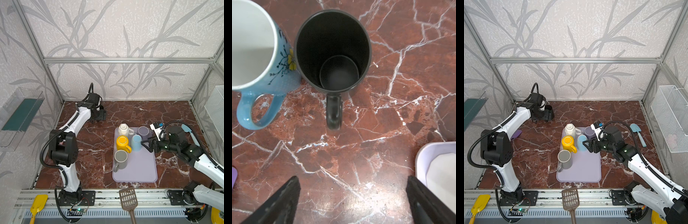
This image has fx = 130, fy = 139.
Straight-line range from the fingertips to the flowered blue mug seen at (232, 44): 0.197 m.
Right now, the black mug seen at (332, 50) is 0.180 m from the gripper tips.
